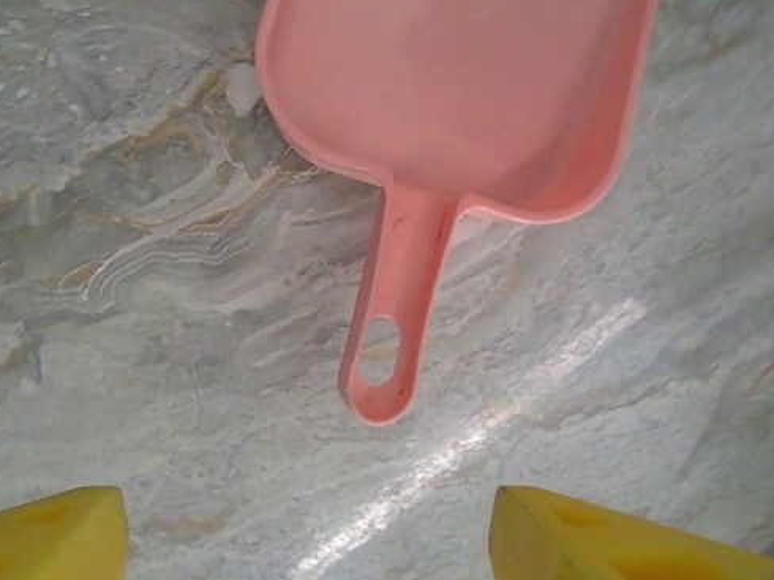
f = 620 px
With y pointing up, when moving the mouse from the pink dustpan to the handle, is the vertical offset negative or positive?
negative
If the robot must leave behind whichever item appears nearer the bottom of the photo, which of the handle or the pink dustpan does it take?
the pink dustpan
